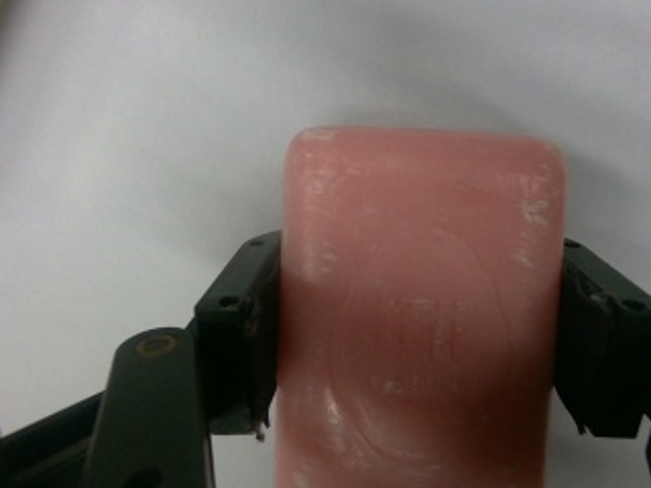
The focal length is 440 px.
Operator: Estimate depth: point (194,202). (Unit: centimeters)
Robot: 12.2cm
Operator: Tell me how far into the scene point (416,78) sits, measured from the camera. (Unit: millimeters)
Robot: 114mm
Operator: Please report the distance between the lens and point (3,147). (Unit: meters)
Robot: 0.126m
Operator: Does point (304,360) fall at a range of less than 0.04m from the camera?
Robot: No
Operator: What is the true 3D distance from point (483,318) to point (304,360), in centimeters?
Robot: 3.0cm
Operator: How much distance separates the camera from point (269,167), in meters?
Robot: 0.119m
